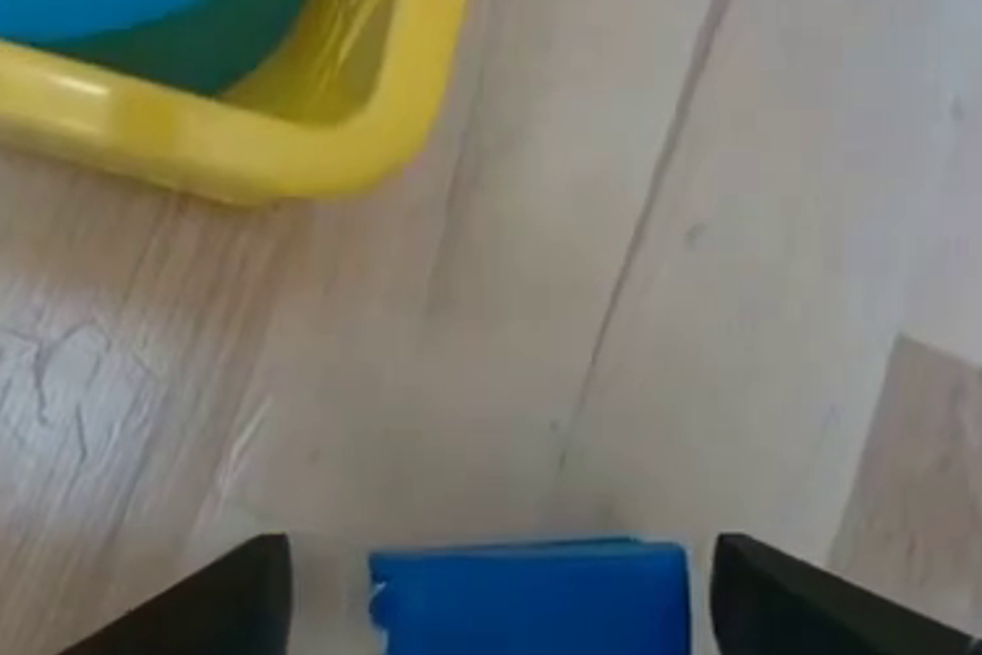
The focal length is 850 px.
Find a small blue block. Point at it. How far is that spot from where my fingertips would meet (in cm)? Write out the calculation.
Where the fingertips would meet: at (508, 570), depth ≈ 11.0 cm
Small blue block: at (548, 622), depth ≈ 9.8 cm
Ahead = object depth - fingertip depth = 9.8 - 11.0 = -1.2 cm
Right of the fingertips ≈ 0.4 cm
Down from the fingertips ≈ 0.4 cm
Straight-line distance = sqrt(ahead^2 + right^2 + down^2) = sqrt((-1.2)^2 + 0.4^2 + 0.4^2) = 1.3 cm
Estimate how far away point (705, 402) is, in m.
0.12
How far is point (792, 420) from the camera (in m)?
0.12
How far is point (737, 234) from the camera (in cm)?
12.3
